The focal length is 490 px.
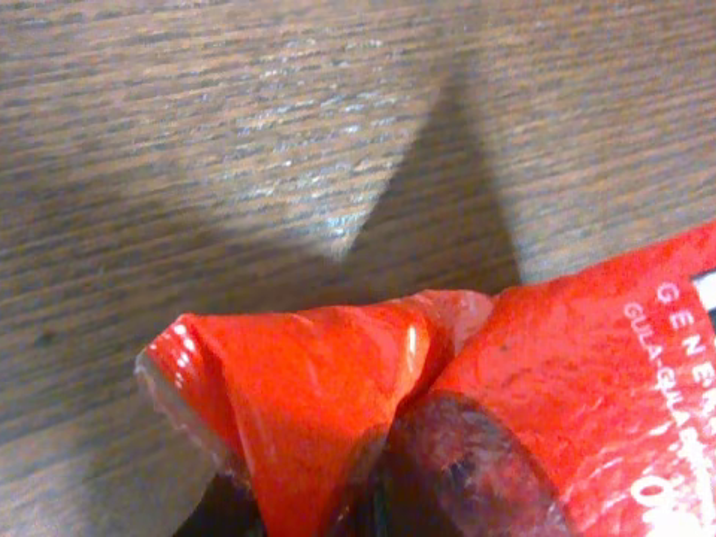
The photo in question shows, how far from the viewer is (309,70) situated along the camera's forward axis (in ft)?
0.348

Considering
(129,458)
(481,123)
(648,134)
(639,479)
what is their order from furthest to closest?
(648,134), (481,123), (129,458), (639,479)

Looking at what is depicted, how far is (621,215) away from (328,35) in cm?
9.8

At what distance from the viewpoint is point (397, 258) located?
0.393 feet

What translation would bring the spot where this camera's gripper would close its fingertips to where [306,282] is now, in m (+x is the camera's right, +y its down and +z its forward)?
(-0.004, -0.031, 0.017)

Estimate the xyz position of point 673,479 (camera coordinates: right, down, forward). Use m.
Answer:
(0.048, 0.032, 0.078)

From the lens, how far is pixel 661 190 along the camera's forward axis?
15.2 cm

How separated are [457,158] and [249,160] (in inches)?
2.05

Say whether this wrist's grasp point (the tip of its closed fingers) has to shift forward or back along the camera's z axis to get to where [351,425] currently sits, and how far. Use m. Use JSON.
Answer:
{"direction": "back", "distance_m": 0.018}

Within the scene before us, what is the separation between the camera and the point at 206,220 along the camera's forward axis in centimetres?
10.1

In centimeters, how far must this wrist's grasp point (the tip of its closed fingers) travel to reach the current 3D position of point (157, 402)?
3.6

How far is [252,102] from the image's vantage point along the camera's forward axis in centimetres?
10.2

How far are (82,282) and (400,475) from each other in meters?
0.071

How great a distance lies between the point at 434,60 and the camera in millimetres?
118

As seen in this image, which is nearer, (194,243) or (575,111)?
(194,243)

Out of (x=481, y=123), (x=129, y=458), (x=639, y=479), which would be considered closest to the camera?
(x=639, y=479)

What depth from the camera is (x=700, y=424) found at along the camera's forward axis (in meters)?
0.079

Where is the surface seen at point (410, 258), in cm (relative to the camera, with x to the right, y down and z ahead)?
(1.3, -0.2, 12.1)

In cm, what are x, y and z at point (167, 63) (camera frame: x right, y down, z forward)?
(-3.9, -4.2, 9.5)

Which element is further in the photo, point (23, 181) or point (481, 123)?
point (481, 123)

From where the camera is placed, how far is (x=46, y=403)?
0.304 ft

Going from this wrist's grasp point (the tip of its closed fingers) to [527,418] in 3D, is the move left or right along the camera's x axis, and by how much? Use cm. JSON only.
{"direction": "right", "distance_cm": 3.5}

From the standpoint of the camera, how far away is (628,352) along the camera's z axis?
8.1cm

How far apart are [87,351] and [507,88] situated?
11.7 cm

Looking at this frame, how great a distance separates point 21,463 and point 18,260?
4.2 cm

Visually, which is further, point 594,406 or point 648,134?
point 648,134

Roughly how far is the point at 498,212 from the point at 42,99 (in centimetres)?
10.7
